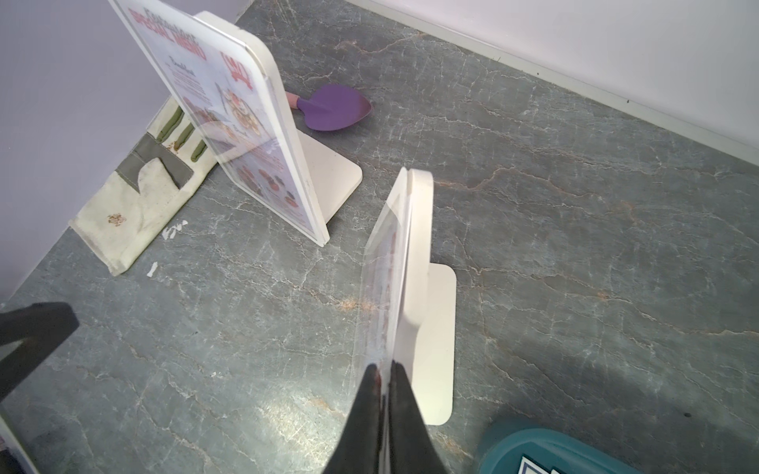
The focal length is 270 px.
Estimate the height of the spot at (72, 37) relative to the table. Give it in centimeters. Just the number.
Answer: 9.6
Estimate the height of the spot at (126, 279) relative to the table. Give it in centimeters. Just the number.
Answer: 0.0
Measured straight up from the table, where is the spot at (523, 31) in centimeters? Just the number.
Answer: 3.6
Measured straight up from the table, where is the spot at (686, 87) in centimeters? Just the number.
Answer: 4.0
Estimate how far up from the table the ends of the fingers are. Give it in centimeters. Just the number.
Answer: 20.6
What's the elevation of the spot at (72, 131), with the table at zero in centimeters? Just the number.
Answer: 4.0
